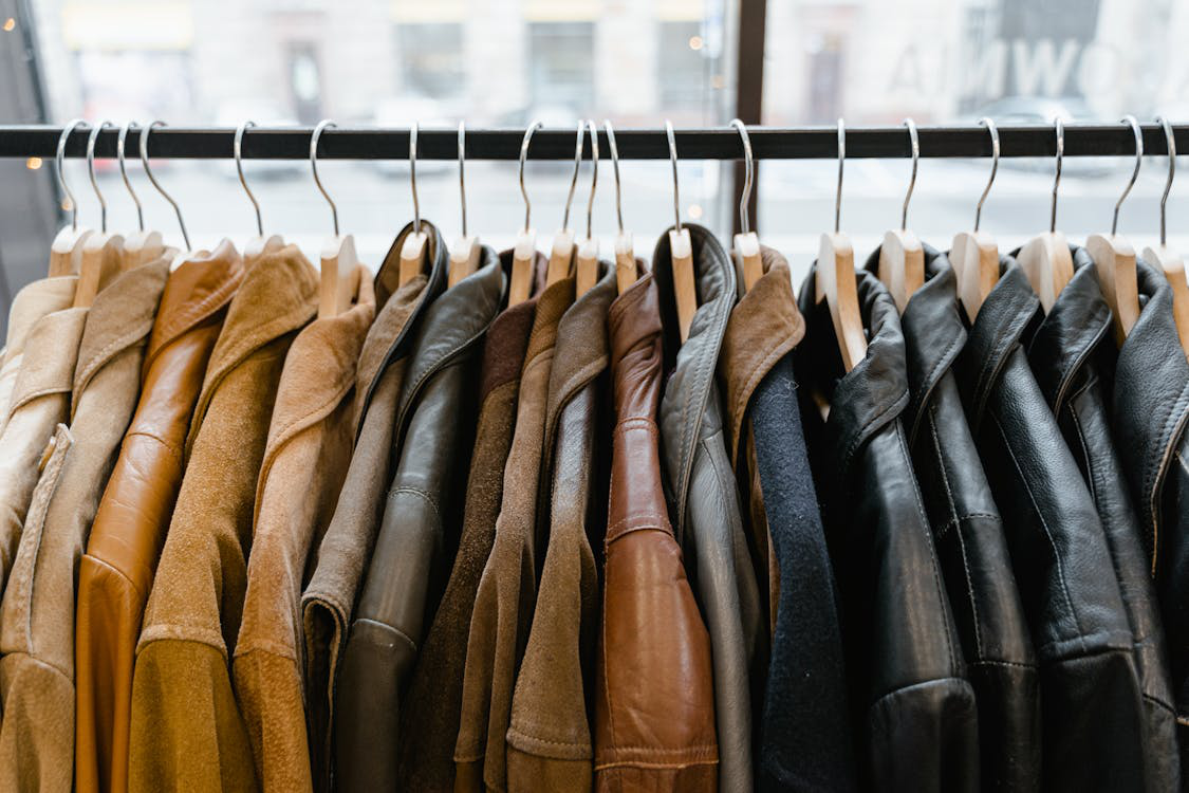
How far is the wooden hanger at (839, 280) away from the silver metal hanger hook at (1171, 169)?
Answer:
Around 0.220 meters.
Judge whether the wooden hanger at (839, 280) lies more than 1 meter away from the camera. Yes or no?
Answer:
No.
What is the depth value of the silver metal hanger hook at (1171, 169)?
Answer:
0.733 meters or so.
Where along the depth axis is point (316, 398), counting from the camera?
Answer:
It's 0.704 meters away.
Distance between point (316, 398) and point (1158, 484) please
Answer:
About 0.493 meters.
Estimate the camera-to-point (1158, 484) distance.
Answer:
Estimated at 0.639 meters.
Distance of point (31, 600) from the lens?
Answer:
0.620 meters, roughly.
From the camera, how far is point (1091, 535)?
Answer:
Somewhere near 0.612 meters.
